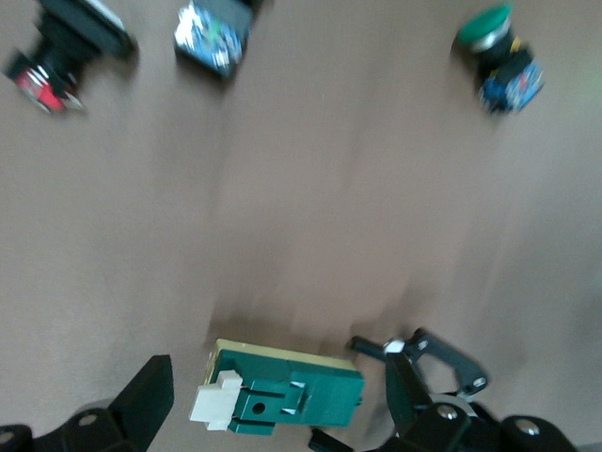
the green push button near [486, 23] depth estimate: 267 millimetres
